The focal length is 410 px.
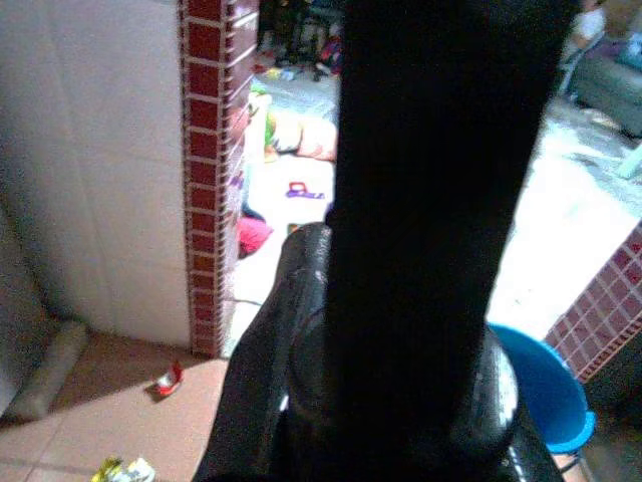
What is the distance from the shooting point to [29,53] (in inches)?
23.79

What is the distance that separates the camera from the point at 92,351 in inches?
36.21

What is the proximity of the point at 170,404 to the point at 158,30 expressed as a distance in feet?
2.357

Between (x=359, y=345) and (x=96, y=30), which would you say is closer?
(x=359, y=345)

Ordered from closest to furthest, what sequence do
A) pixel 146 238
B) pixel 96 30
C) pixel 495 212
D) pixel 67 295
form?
pixel 495 212, pixel 96 30, pixel 146 238, pixel 67 295

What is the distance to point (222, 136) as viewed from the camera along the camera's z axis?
25.35 inches

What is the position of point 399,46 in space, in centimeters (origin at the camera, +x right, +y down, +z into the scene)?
(0.8, -2.1, 4.4)

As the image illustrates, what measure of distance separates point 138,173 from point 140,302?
0.328 m

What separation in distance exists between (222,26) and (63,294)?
0.702 metres

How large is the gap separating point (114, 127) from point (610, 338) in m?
1.096

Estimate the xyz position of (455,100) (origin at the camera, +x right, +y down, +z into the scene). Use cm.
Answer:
(1.5, -1.5, 4.6)

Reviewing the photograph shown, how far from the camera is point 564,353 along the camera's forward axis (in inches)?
41.18

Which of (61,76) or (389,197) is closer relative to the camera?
(389,197)

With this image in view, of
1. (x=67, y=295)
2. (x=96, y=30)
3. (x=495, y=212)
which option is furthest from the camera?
(x=67, y=295)

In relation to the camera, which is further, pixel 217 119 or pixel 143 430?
pixel 143 430

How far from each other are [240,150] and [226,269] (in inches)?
9.55

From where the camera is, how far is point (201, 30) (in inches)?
21.80

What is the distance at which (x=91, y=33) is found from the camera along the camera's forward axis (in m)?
0.578

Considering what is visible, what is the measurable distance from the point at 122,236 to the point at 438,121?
2.775 ft

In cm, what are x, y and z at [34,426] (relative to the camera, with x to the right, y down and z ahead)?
(-56.4, 36.7, 79.3)

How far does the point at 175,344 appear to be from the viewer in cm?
96.7

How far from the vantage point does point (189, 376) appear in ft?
3.023

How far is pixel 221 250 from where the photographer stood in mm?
784
